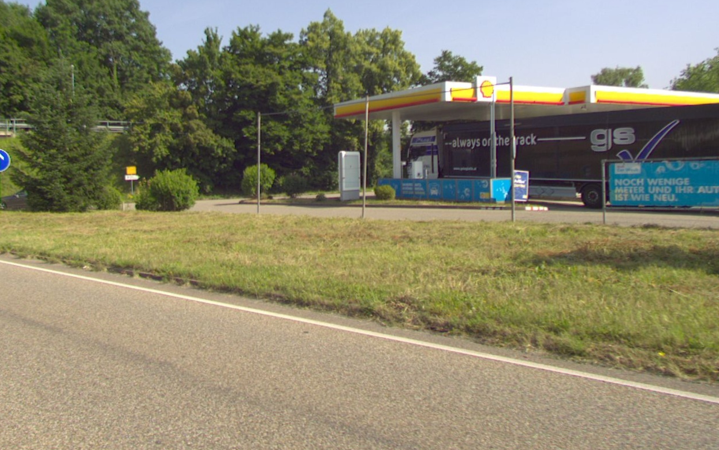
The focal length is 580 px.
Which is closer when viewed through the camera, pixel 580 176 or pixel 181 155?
pixel 580 176

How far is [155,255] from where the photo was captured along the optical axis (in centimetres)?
1086

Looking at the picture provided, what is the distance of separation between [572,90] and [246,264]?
26213 millimetres

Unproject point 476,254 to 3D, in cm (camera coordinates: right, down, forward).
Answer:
(190, 46, 985)

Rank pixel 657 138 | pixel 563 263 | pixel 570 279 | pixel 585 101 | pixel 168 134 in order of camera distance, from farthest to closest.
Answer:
1. pixel 168 134
2. pixel 585 101
3. pixel 657 138
4. pixel 563 263
5. pixel 570 279

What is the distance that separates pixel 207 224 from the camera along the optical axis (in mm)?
18355

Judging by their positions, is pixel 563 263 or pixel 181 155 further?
pixel 181 155

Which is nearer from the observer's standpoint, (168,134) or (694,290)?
(694,290)

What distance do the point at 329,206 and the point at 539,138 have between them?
34.2ft

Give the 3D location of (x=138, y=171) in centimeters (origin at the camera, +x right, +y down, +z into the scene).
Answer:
(-1883, -433, 4713)

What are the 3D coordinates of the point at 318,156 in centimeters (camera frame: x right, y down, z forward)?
(-388, -620, 5347)

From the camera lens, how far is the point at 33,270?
33.3ft

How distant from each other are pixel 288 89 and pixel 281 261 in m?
38.5

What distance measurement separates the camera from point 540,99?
30.4 meters

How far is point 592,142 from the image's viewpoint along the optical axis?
25.3 metres

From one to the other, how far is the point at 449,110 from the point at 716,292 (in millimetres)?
24743

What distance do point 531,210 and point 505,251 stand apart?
1383 cm

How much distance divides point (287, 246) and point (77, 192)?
62.0 feet

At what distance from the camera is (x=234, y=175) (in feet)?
157

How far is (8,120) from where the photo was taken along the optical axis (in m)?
55.5

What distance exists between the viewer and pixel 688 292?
6.77 meters

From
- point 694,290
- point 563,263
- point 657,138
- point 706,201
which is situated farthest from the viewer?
point 657,138

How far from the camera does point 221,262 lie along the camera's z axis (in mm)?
9719
